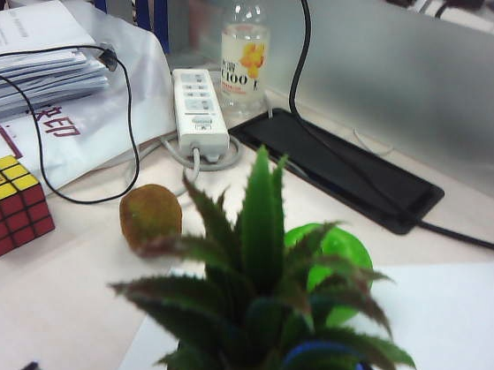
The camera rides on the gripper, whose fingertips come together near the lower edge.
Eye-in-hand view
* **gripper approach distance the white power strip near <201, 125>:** 38.7 cm
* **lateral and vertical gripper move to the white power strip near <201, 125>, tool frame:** 4.1 cm to the left and 7.8 cm down
